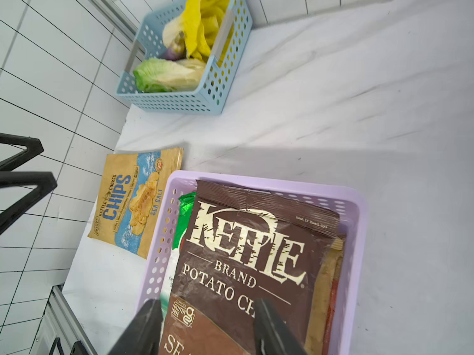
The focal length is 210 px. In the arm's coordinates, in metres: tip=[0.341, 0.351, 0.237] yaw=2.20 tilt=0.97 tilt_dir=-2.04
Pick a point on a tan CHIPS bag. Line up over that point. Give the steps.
Tan CHIPS bag: at (136, 174)
Spot straight below the gripper: (286, 292)
Offset right in the picture ≈ -0.333 m
Offset up in the picture ≈ 0.217 m
Picture right, in the arm's axes = (cos(yaw), sin(yaw)) = (cos(2.20), sin(2.20)) = (-0.589, 0.808)
Picture up, in the arm's axes = (-sin(yaw), cos(yaw)) = (-0.808, -0.589)
Move = offset right × picture right + offset up × picture up = -0.333 × (-0.589, 0.808) + 0.217 × (-0.808, -0.589) = (0.021, -0.397) m
Target = tip + move = (0.341, 0.351) + (0.021, -0.397) = (0.362, -0.046) m
Distance to move = √(0.021² + (-0.397)²) = 0.398 m
Already lined up (within 0.02 m)? 0.398 ≥ 0.02, so no
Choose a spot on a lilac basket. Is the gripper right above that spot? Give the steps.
Lilac basket: at (340, 199)
Spot straight below the gripper: (286, 292)
Offset right in the picture ≈ 0.057 m
Offset up in the picture ≈ 0.077 m
Picture right, in the arm's axes = (cos(yaw), sin(yaw)) = (cos(2.20), sin(2.20)) = (-0.589, 0.808)
Picture up, in the arm's axes = (-sin(yaw), cos(yaw)) = (-0.808, -0.589)
Move = offset right × picture right + offset up × picture up = 0.057 × (-0.589, 0.808) + 0.077 × (-0.808, -0.589) = (-0.096, 0.001) m
Target = tip + move = (0.341, 0.351) + (-0.096, 0.001) = (0.245, 0.352) m
Distance to move = √((-0.096)² + 0.001²) = 0.096 m
Lined up (within 0.02 m)? 0.096 ≥ 0.02, so no
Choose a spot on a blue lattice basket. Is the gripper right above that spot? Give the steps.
Blue lattice basket: at (205, 100)
Spot straight below the gripper: (286, 292)
Offset right in the picture ≈ -0.109 m
Offset up in the picture ≈ 0.278 m
Picture right, in the arm's axes = (cos(yaw), sin(yaw)) = (cos(2.20), sin(2.20)) = (-0.589, 0.808)
Picture up, in the arm's axes = (-sin(yaw), cos(yaw)) = (-0.808, -0.589)
Move = offset right × picture right + offset up × picture up = -0.109 × (-0.589, 0.808) + 0.278 × (-0.808, -0.589) = (-0.160, -0.252) m
Target = tip + move = (0.341, 0.351) + (-0.160, -0.252) = (0.181, 0.099) m
Distance to move = √((-0.160)² + (-0.252)²) = 0.299 m
Lined up (within 0.02 m)? 0.299 ≥ 0.02, so no
